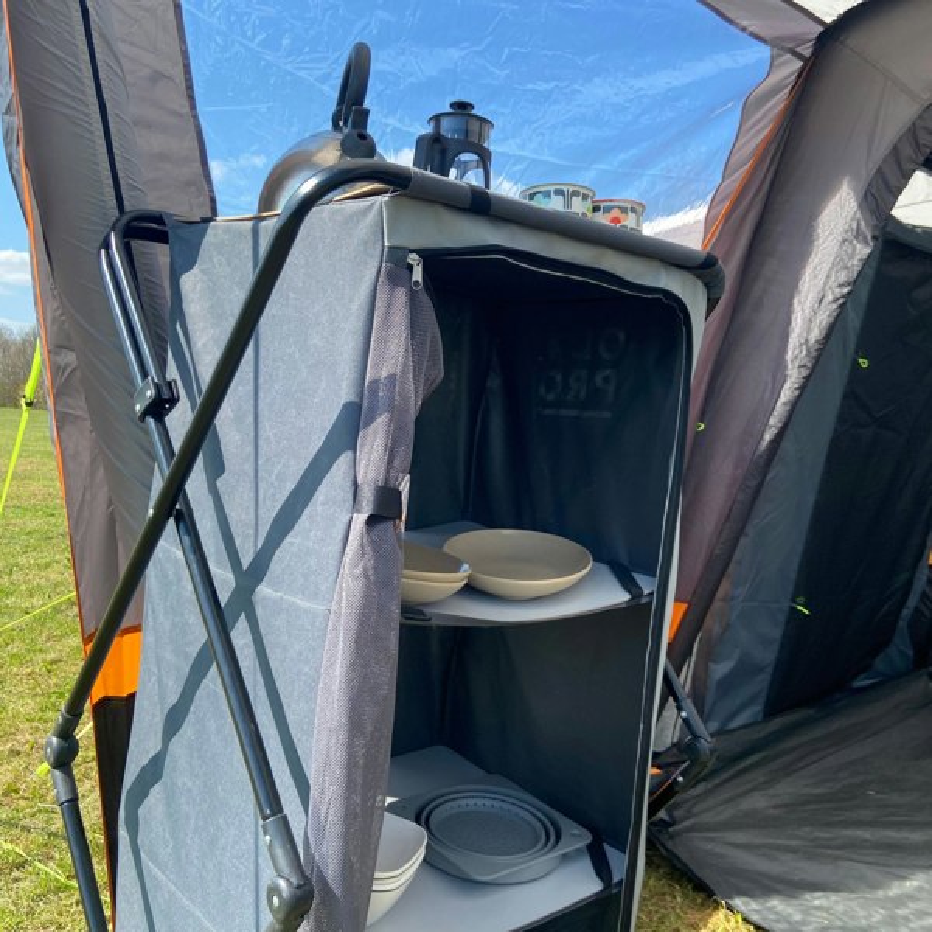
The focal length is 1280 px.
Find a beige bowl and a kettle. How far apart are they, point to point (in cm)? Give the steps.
Beige bowl: at (521, 561), depth: about 179.6 cm
Kettle: at (326, 140), depth: about 152.2 cm
Gap across the image: about 57.5 cm
Depth gap = 179.6 - 152.2 = 27.4 cm
Straight-line distance = sqrt(gap across the image^2 + depth gap^2) = sqrt(57.5^2 + 27.4^2) = 63.7 cm
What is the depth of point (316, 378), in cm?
137.8
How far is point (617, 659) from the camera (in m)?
1.77
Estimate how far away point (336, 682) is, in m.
1.31
